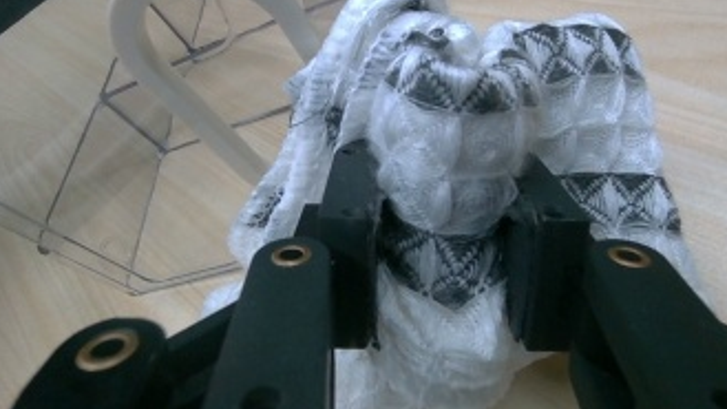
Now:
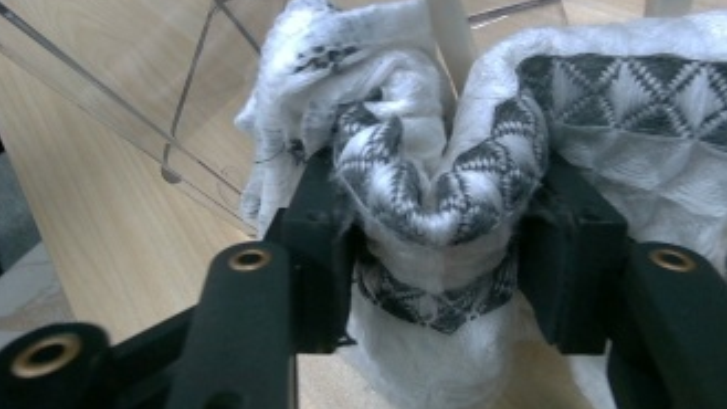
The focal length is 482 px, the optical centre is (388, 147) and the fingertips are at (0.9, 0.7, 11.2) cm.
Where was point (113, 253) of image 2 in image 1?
[21, 320]
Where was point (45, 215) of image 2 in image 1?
out of view
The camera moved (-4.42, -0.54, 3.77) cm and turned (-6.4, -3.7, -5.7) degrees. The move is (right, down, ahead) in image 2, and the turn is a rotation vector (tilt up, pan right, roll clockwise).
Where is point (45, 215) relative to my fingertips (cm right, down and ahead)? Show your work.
In image 1: out of view, so can't triangulate
Depth by eye: about 20.9 cm
Right of the camera = (x - centre x) * depth / focal length = (45 - 388) * 20.9 / 482 = -14.9 cm
Down from the camera = (y - centre y) * depth / focal length = (215 - 147) * 20.9 / 482 = 2.9 cm
From the fingertips = (right, down, depth) - fingertips = (-14.9, 2.9, 20.9) - (0.9, 0.7, 11.2) = (-15.8, 2.2, 9.7) cm
Between the fingers? no
